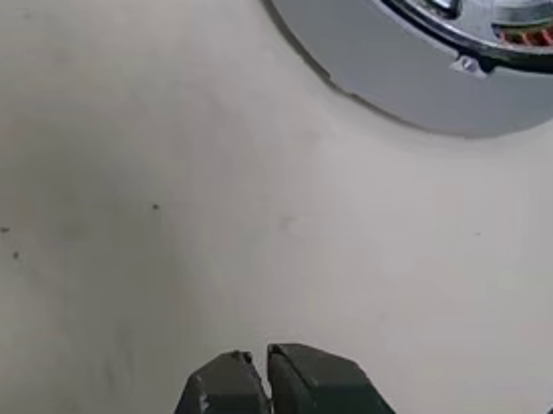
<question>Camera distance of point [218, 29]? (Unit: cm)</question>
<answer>The distance from the camera to point [218, 29] is 16.3cm.</answer>
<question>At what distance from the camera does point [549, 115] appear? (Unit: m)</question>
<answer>The estimated depth of point [549, 115] from the camera is 0.178m.</answer>
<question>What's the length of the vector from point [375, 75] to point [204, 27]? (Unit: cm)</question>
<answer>The distance of point [375, 75] from point [204, 27] is about 3.5cm.</answer>
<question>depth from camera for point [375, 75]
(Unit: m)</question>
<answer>The z-distance from the camera to point [375, 75] is 0.164m.</answer>
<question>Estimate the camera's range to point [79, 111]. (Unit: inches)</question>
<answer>Point [79, 111] sits 5.7in from the camera.</answer>
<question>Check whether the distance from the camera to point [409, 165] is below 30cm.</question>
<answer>Yes.</answer>
